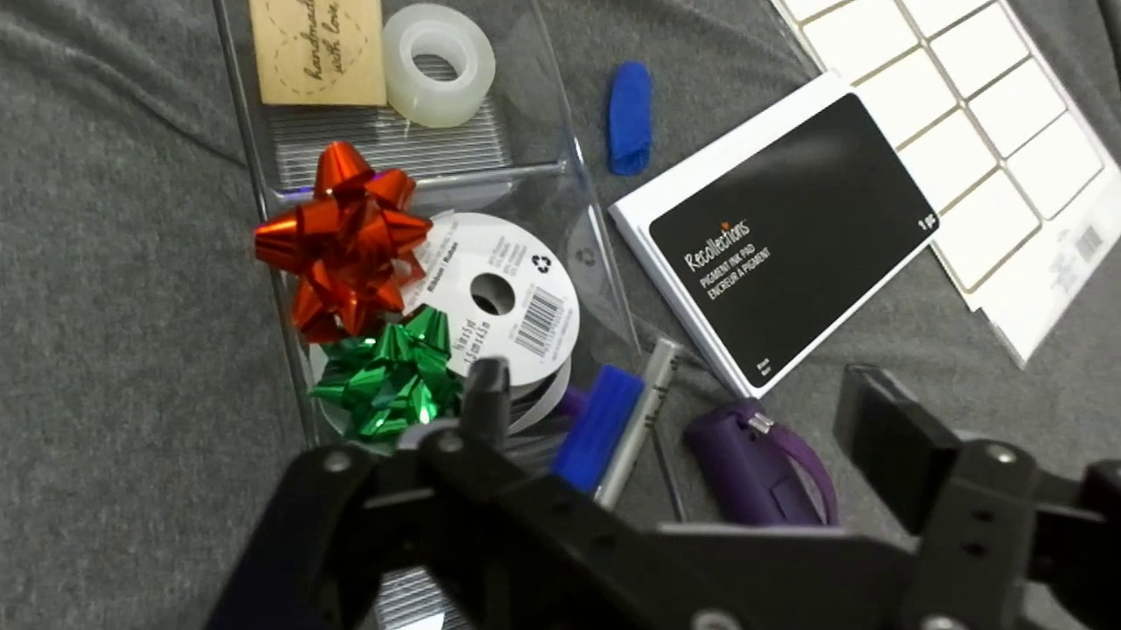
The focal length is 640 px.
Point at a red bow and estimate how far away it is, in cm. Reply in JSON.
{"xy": [350, 241], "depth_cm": 21.2}
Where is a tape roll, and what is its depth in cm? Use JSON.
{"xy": [447, 104], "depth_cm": 29.5}
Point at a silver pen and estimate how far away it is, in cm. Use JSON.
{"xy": [636, 423], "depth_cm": 22.9}
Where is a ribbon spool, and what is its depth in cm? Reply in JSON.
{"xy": [536, 289], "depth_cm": 27.0}
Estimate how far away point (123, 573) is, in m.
0.22
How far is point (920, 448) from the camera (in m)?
0.13
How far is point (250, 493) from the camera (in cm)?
24.3
